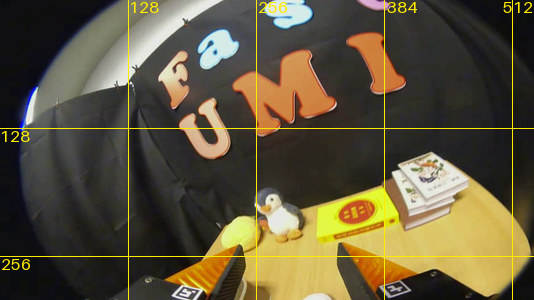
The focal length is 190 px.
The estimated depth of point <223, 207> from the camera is 46 inches.
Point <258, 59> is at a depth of 28 inches.
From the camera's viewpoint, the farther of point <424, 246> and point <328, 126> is point <328, 126>.
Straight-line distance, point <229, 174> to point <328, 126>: 24 inches.
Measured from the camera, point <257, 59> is 28 inches away.
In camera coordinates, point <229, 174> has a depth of 40 inches.
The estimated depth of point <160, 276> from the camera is 30 inches.
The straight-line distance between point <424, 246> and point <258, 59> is 37 inches.
